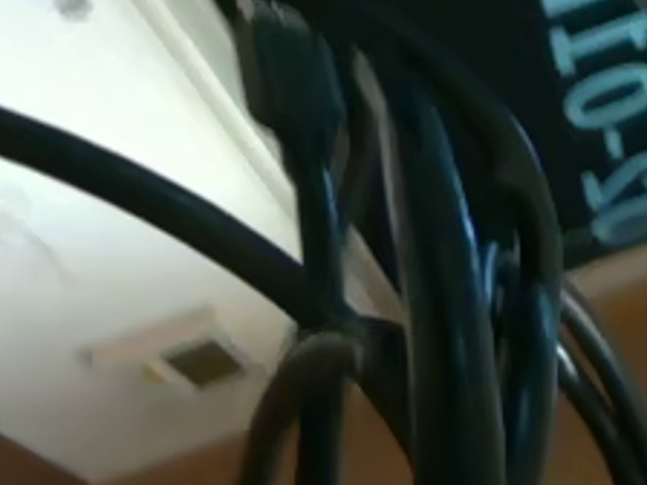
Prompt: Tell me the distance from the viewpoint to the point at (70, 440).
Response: 102 centimeters from the camera.

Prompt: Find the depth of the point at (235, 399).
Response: It's roughly 101 centimeters from the lens.

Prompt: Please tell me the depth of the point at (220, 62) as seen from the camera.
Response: Somewhere near 67 centimeters.

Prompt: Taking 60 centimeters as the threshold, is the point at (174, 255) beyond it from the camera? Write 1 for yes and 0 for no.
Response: 1

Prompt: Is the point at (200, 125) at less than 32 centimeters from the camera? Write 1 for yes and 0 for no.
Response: 0

